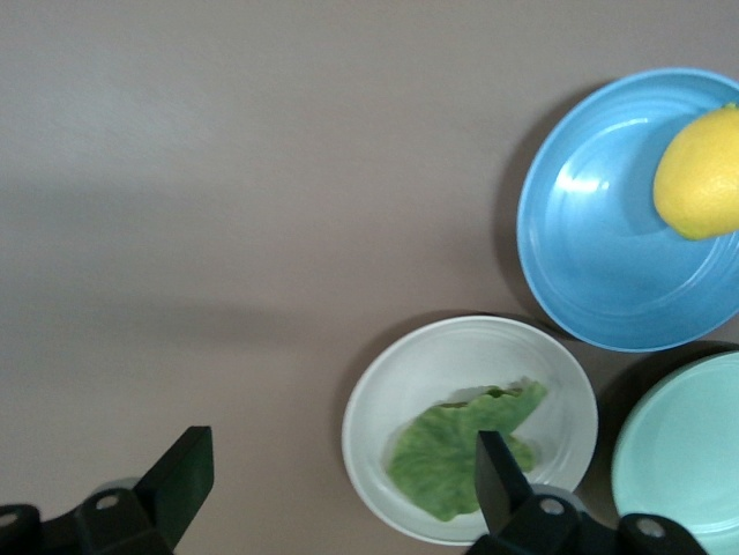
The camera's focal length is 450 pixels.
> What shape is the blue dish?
Round
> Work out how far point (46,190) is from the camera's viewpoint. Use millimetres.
Roughly 319 mm.
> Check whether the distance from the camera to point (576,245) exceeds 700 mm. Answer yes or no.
No.
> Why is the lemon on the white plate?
The lemon isn't on the white plate; it's on the blue one.
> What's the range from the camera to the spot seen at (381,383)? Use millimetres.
Roughly 346 mm.
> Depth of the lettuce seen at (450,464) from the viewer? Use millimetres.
Roughly 364 mm.
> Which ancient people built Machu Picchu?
The Inca built Machu Picchu in the 15th century.
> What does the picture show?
A black gripper is over a plain greyish surface with a yellow lemon on a blue dish, a green leaf on a white one, and a pale turquoise dish at the edge.
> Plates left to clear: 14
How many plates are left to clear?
14 plates
